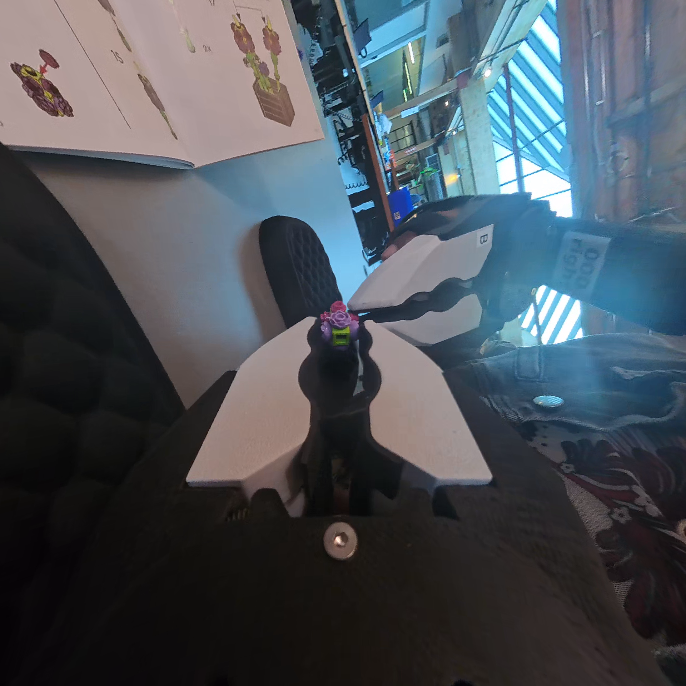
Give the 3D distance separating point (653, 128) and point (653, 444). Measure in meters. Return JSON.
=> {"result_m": 4.57}
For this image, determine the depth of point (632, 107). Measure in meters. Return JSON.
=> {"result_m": 2.81}
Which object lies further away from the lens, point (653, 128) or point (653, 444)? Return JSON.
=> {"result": "point (653, 128)"}
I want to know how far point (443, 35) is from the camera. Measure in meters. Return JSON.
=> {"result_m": 4.99}
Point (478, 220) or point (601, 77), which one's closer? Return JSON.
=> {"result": "point (478, 220)"}
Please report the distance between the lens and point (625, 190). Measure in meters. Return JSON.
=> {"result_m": 3.27}
